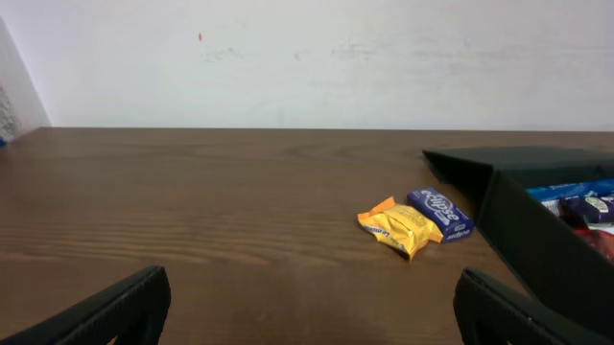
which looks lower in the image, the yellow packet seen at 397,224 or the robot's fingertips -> the robot's fingertips
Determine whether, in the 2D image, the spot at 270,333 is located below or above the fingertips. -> below
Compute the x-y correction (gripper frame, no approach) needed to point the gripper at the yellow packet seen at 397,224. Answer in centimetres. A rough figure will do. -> right by 9, then down by 12
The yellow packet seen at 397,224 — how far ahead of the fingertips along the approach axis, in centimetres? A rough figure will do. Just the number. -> 20
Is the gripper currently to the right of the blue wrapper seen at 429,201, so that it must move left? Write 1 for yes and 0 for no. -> 0
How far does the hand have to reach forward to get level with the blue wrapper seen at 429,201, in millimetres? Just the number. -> 247
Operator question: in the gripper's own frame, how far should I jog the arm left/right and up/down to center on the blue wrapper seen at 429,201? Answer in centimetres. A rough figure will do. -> right by 14, then down by 12
